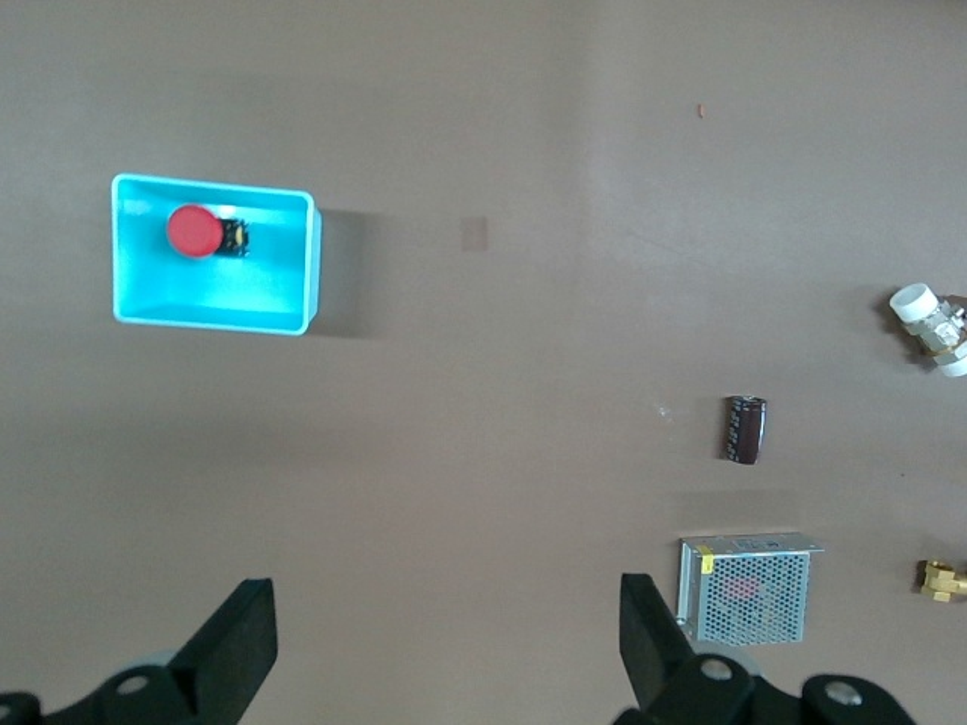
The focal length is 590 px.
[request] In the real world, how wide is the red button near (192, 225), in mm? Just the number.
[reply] 38
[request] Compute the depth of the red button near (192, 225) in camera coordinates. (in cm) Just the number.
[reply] 42.5
